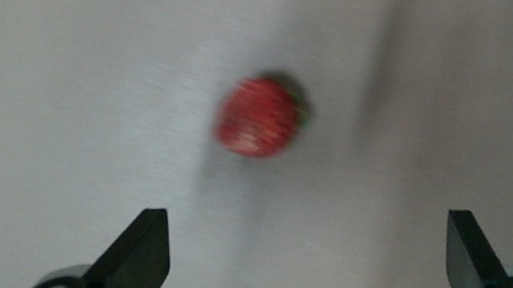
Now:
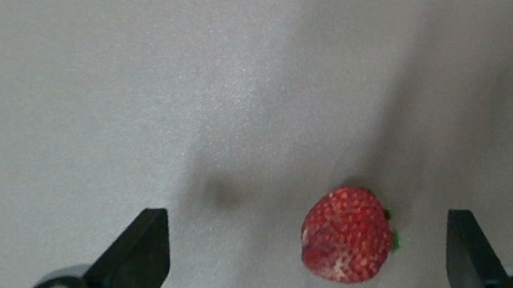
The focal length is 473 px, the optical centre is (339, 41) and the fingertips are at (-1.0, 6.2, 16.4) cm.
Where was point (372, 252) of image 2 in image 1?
[278, 126]
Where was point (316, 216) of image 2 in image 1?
[225, 103]
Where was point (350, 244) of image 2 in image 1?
[257, 121]
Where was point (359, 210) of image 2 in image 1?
[264, 96]
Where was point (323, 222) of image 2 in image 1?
[231, 107]
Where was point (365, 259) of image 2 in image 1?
[273, 132]
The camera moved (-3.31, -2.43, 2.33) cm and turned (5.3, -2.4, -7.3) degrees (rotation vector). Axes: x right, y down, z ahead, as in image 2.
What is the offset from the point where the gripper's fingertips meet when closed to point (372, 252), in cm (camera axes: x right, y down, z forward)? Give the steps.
Match in image 1: (278, 126)
Lens distortion: small
With the camera's turn undone = (278, 126) rotated by (-5.3, 2.4, 7.3) degrees = (284, 164)
Parallax in x = 284 - 372 = -88 px
Pixels from centre = 284 - 339 = -55 px
Depth = (focal length * move right - pixels from centre * move ahead) / parallax = (473 * (-3.31) - (-55) * 2.33) / (-88) = (-1565.63 - (-128.15)) / (-88) = -1437.48 / (-88) = 16.3 cm
Right of the camera = (x - centre x) * depth / focal length = (372 - 339) * 16.3 / 473 = 1.1 cm
Down from the camera = (y - centre y) * depth / focal length = (252 - 41) * 16.3 / 473 = 7.3 cm
From the fingertips = (right, down, depth) - fingertips = (1.1, 7.3, 16.3) - (-1.0, 6.2, 16.4) = (2.1, 1.1, -0.1) cm
Between the fingers? maybe
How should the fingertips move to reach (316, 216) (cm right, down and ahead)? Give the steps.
Match in image 1: (225, 103)
Lens distortion: small
With the camera's turn undone = (225, 103) rotated by (-5.3, 2.4, 7.3) degrees = (234, 133)
Parallax in y = 133 - 216 = -83 px
Pixels from centre = 133 - 41 = 92 px
Depth = (focal length * move down - pixels from centre * move ahead) / parallax = (473 * (-2.43) - 92 * 2.33) / (-83) = (-1149.39 - 214.36) / (-83) = -1363.75 / (-83) = 16.4 cm
Right of the camera = (x - centre x) * depth / focal length = (316 - 339) * 16.4 / 473 = -0.8 cm
Down from the camera = (y - centre y) * depth / focal length = (216 - 41) * 16.4 / 473 = 6.1 cm
From the fingertips = (right, down, depth) - fingertips = (-0.8, 6.1, 16.4) - (-1.0, 6.2, 16.4) = (0.2, -0.1, 0.0) cm
Between the fingers? yes
